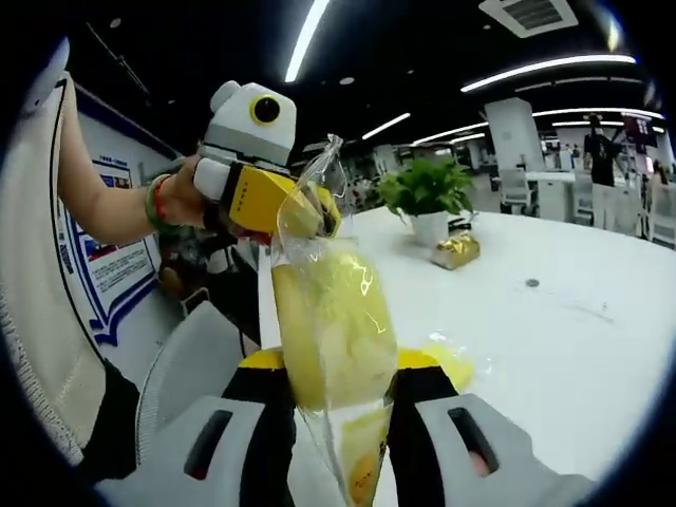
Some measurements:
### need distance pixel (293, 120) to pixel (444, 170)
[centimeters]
67.6

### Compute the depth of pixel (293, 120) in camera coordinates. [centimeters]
17.3

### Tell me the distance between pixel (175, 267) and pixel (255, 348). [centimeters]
169.9

